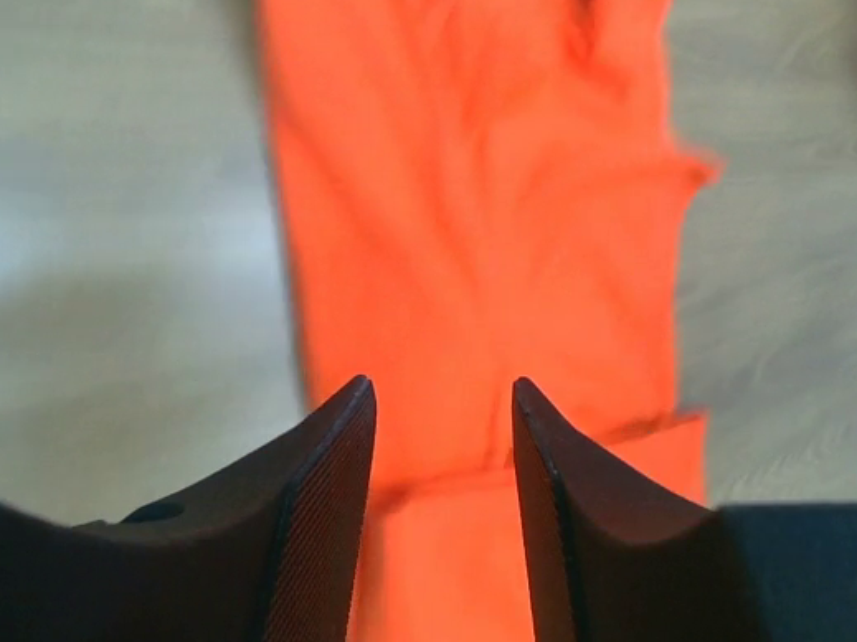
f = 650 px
The depth at the orange cloth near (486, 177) is 28cm.
The orange cloth lies to the gripper's right.
